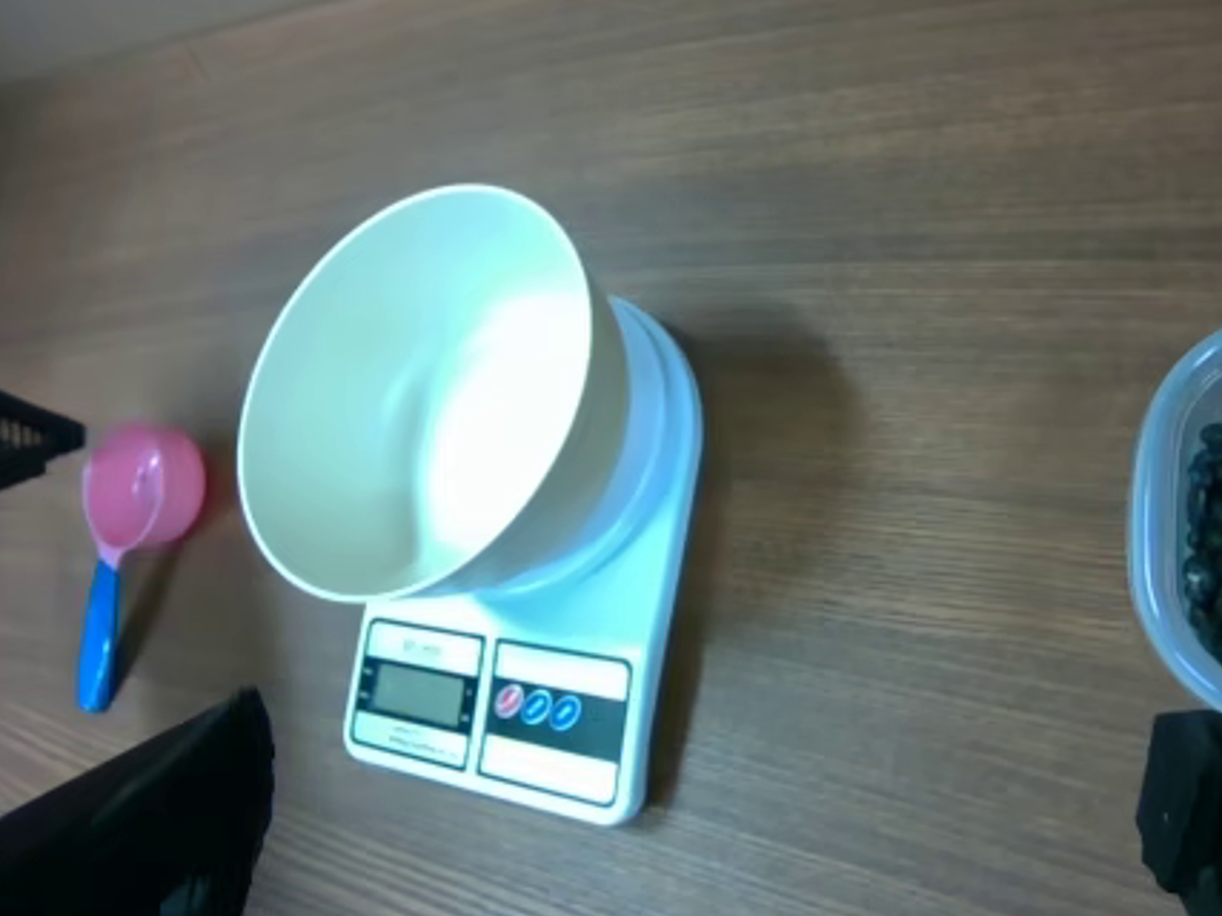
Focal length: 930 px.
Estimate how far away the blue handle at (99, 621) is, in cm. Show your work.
True size ≈ 8.0 cm
Edges: (92, 711), (104, 563)
Size in the image = √((104 − 92)² + (711 − 563)²) = 148 px
Depth = focal length × true size ÷ size in the image = 930 × 8.0 ÷ 148 = 50.3 cm
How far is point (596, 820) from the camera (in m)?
0.352
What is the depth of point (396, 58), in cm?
60.2
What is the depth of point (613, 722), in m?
0.357
